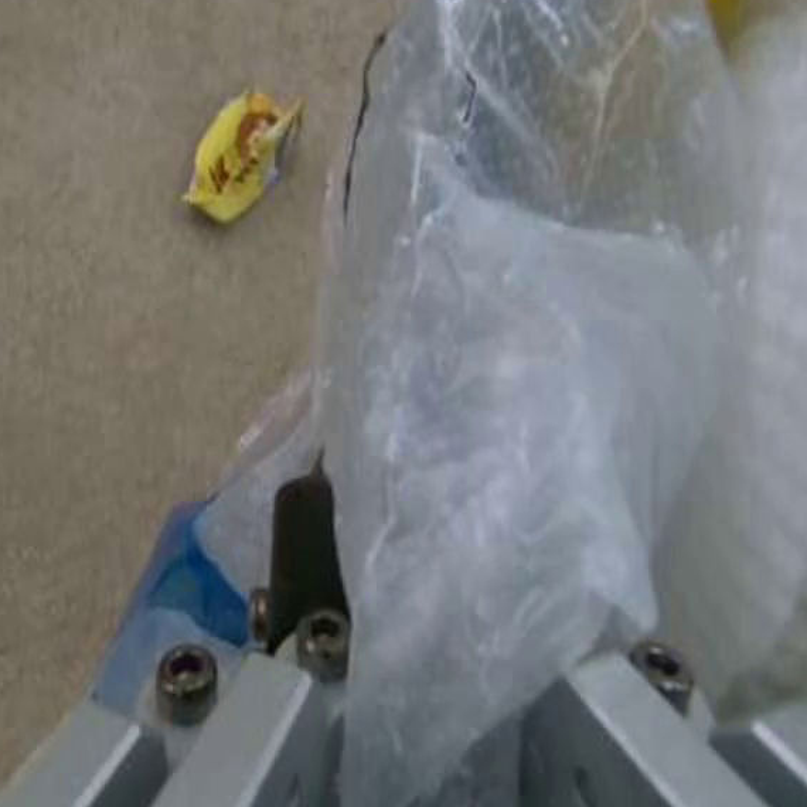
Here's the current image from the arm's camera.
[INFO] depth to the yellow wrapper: 0.477 m.
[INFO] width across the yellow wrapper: 0.057 m.
